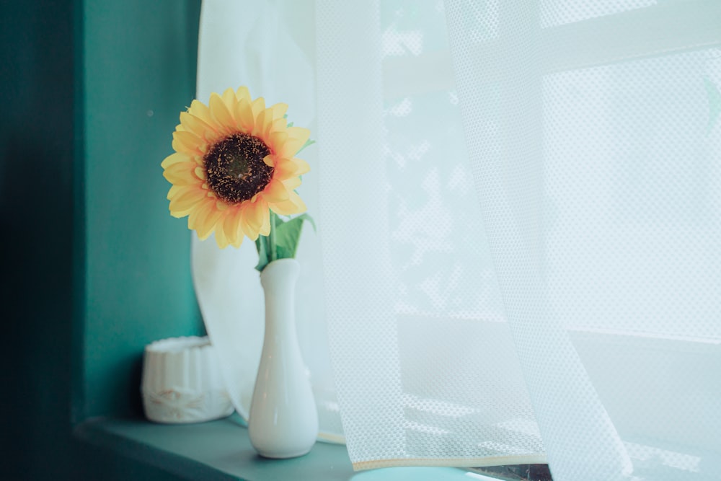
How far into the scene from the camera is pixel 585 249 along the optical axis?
22.5 inches

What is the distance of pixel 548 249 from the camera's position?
0.58m

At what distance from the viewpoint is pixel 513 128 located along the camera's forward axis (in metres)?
0.58

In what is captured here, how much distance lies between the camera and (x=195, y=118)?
0.69 metres

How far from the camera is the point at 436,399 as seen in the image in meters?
0.69

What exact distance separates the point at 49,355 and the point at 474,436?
84 centimetres

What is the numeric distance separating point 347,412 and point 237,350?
30 cm

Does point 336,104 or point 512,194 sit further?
point 336,104

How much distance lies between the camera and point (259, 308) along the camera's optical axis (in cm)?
94

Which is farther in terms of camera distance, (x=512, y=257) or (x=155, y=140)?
(x=155, y=140)

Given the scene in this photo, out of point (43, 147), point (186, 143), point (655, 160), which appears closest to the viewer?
point (655, 160)

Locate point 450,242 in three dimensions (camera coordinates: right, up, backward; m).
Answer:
(0.12, 0.00, -0.69)

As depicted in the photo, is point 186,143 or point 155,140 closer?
point 186,143

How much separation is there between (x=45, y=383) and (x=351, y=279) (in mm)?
737

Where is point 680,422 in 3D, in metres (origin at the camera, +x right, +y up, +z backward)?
(0.32, -0.18, -0.53)

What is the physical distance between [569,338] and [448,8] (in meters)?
0.40

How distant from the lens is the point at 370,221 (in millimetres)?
700

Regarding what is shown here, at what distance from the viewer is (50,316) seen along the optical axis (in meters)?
1.04

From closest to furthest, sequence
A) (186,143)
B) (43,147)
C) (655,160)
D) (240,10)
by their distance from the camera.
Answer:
(655,160) → (186,143) → (240,10) → (43,147)

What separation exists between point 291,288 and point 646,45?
532 millimetres

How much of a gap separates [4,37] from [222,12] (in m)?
0.54

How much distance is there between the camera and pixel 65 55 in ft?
3.31

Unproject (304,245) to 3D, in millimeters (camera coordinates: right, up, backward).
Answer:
(-92, -8, -875)
